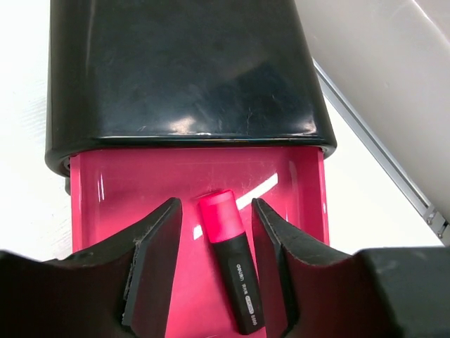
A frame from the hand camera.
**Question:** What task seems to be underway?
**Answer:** The gripper seems to be picking up a marker from, or placing it in, an open pink drawer.

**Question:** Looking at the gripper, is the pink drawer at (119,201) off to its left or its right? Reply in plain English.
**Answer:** To bring the tool in line with the pink drawer at (119,201), nudge it left.

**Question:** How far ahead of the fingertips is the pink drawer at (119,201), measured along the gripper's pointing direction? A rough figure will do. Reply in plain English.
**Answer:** Depth-wise, along the approach, the pink drawer at (119,201) lies in front of the fingers by 0.02 m.

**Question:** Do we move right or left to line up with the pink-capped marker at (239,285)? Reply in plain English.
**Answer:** In the photo, the pink-capped marker at (239,285) is found to the right of the gripper.

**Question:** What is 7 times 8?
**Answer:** 56

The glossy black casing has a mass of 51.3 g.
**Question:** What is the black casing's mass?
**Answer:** The black casing has a mass of 51.3 g.

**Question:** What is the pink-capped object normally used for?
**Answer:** writing or drawing

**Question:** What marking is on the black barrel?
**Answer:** small white printed text

